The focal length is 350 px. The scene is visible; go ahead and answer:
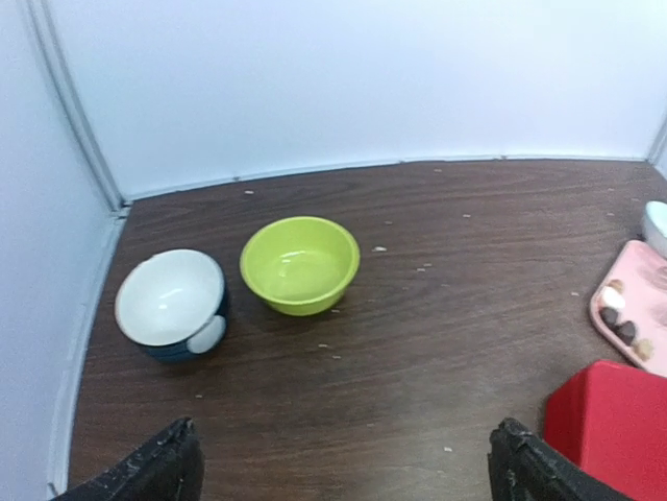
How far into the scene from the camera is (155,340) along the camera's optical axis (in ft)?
0.919

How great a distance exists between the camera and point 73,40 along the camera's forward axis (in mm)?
321

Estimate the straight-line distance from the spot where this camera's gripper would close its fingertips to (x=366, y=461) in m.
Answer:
0.204

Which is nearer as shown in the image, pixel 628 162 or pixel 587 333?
pixel 587 333

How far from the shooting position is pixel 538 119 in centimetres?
54.8

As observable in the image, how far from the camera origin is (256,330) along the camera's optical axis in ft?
1.140

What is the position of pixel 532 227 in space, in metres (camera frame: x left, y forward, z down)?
(-0.268, 0.446, -0.048)

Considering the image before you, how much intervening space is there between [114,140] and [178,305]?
0.326 m

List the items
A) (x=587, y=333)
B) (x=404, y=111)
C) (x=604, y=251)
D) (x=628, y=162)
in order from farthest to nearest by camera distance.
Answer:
1. (x=628, y=162)
2. (x=404, y=111)
3. (x=604, y=251)
4. (x=587, y=333)

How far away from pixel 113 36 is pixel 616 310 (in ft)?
2.449

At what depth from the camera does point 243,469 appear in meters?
0.255

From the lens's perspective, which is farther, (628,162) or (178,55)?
(628,162)

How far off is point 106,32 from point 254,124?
0.266 m

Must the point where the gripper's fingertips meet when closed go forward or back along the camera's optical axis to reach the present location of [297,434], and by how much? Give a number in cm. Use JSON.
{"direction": "forward", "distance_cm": 18.4}

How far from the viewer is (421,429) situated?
0.914ft

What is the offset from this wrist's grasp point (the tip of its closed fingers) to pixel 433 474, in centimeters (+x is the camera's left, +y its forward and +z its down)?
(-7.5, 15.8, 12.5)

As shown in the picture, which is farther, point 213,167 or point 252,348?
point 213,167

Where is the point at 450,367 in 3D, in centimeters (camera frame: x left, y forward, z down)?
(-10.4, 31.7, 10.2)

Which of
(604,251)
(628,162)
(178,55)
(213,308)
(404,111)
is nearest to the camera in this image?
(213,308)

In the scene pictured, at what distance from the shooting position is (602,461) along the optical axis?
0.606ft

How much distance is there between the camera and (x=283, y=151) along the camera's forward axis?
1.745 feet

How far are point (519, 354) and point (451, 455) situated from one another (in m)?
0.129

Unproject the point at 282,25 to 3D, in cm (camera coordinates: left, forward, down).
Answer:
(7.9, 39.1, -31.3)

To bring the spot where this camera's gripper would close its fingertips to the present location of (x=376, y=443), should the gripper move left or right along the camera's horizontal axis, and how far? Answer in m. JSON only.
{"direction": "right", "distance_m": 0.028}

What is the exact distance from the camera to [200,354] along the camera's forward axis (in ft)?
0.968

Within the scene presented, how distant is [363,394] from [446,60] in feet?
1.547

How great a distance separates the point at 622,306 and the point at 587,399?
21.1cm
